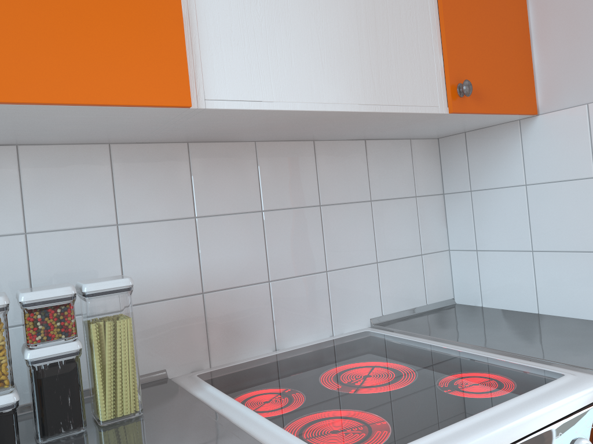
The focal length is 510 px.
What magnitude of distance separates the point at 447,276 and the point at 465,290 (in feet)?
0.23

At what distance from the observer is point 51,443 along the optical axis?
0.88 meters

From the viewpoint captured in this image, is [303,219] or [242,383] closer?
[242,383]

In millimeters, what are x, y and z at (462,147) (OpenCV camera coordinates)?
(570, -218, 1613)

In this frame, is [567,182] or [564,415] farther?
[567,182]

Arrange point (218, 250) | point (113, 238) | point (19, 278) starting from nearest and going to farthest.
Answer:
point (19, 278) → point (113, 238) → point (218, 250)

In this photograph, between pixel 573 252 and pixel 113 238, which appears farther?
pixel 573 252

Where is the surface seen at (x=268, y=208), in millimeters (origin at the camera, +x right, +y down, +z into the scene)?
(-32, -21, 1358)

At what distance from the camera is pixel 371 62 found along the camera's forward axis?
111 cm

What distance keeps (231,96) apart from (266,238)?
505mm

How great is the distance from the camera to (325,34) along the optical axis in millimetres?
1047

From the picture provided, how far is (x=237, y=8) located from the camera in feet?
3.10

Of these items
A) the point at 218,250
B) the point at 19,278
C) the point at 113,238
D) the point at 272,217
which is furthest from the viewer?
the point at 272,217

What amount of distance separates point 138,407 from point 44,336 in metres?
0.22

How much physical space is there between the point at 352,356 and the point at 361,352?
3cm

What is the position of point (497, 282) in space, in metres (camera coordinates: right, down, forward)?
(0.65, 0.20, 1.55)

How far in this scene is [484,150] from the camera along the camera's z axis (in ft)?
5.07

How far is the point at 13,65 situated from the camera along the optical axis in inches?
29.2

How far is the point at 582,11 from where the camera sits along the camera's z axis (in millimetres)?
1274

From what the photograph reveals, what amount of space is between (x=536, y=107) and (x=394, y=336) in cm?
72

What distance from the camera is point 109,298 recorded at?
0.94 meters

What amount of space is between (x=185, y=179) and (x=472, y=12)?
819mm

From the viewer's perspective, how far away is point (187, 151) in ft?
4.10
